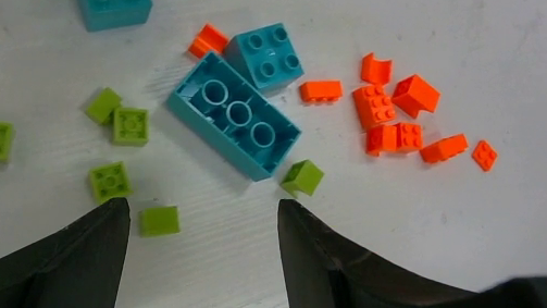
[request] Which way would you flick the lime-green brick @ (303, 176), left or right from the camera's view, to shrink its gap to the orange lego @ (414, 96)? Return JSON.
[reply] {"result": "right"}
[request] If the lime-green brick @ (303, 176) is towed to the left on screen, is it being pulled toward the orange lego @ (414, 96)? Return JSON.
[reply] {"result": "no"}
